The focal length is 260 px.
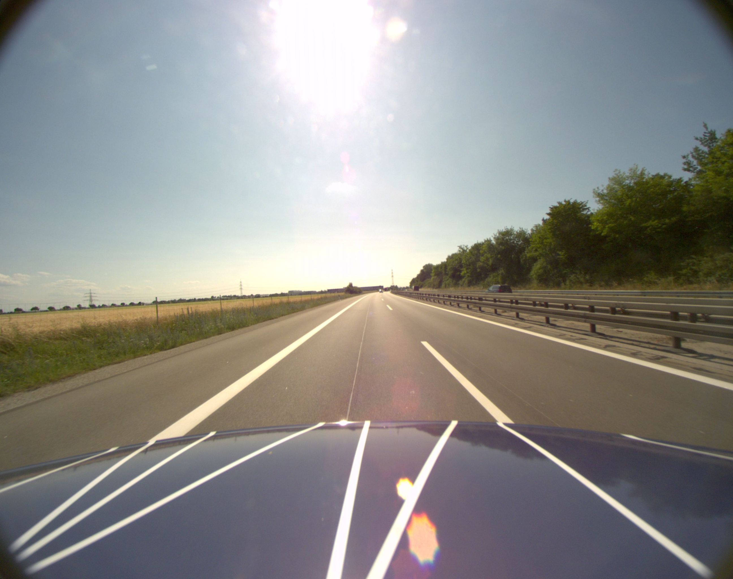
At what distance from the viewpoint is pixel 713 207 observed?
19.0 m

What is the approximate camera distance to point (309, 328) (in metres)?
11.5

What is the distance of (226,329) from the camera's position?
1157 centimetres

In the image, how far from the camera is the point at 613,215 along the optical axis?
25769 mm

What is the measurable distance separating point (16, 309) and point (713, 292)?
34.3 m

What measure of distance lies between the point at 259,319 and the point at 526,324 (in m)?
13.6

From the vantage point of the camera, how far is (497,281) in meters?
50.9

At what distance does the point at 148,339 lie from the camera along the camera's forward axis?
7946mm

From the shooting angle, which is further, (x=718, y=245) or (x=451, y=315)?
(x=718, y=245)

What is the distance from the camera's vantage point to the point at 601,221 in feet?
86.6

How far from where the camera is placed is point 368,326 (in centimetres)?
1156

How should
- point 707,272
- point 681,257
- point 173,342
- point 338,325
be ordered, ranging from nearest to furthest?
point 173,342 → point 338,325 → point 707,272 → point 681,257

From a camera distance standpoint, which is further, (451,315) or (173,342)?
(451,315)

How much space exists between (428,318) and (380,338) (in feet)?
20.4

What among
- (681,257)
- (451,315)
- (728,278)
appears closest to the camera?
(451,315)

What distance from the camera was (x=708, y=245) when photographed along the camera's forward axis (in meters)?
19.3

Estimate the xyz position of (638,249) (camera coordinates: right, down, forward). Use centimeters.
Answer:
(2611, -417, 2482)

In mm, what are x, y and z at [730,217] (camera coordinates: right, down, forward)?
(26262, -5428, 18620)

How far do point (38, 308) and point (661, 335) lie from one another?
1559 centimetres

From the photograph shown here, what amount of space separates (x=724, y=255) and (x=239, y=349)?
3081cm

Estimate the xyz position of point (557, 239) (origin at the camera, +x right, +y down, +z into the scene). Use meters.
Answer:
(23.80, -6.58, 32.26)

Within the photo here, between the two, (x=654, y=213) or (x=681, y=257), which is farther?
(x=654, y=213)

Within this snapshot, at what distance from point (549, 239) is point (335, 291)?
39.9 meters
